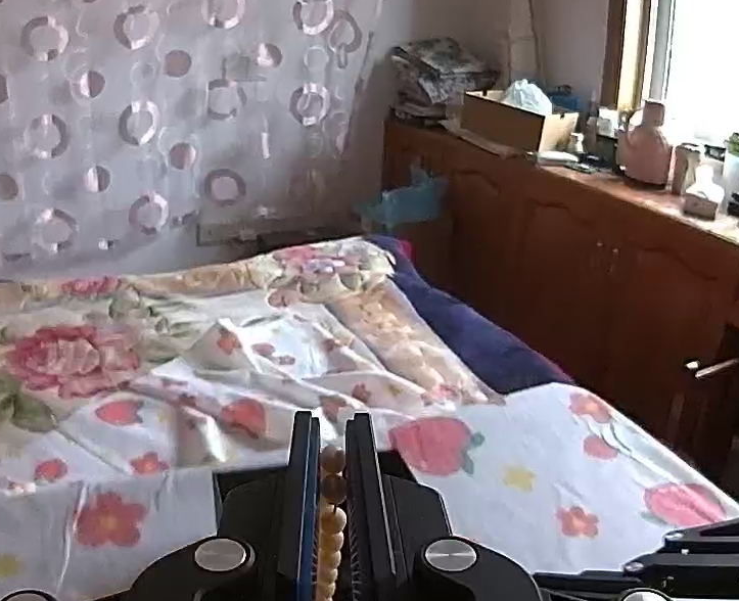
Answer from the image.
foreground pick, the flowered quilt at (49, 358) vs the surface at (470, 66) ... flowered quilt at (49, 358)
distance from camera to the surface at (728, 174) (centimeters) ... 155
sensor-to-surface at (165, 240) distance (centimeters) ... 215
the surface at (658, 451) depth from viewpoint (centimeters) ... 53
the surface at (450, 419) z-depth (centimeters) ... 56
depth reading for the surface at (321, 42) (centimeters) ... 212
